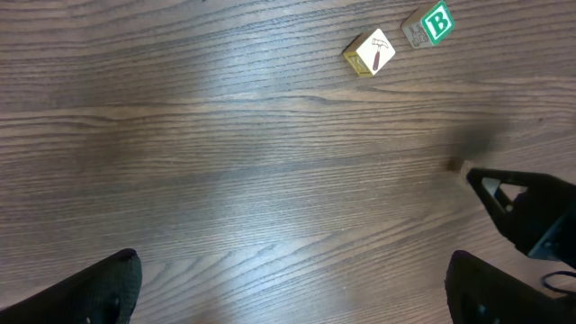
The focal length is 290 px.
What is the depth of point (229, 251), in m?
0.315
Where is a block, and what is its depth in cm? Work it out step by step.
Pixel: (369, 53)
Edge pixels: (352, 66), (387, 40)
Size in the image = √((387 − 352)² + (66 − 40)²) = 44 px
Physical size ≈ 3.9 cm
Distance = focal length × physical size ÷ size in the image = 290 × 3.9 ÷ 44 = 25.7 cm
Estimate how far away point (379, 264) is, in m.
0.373
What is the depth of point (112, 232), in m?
0.277
